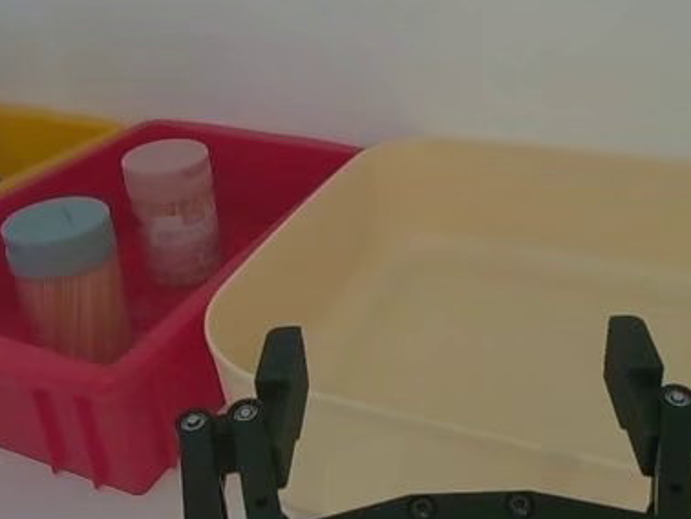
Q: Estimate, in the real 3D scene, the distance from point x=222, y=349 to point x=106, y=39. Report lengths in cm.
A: 31.8 cm.
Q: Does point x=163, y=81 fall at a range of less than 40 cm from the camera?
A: No.
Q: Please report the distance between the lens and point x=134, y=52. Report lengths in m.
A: 0.518 m.
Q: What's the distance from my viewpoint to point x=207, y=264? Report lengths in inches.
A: 17.9 in.
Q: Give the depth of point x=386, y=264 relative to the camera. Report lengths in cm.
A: 46.1 cm.
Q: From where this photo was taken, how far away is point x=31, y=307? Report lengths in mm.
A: 372 mm.
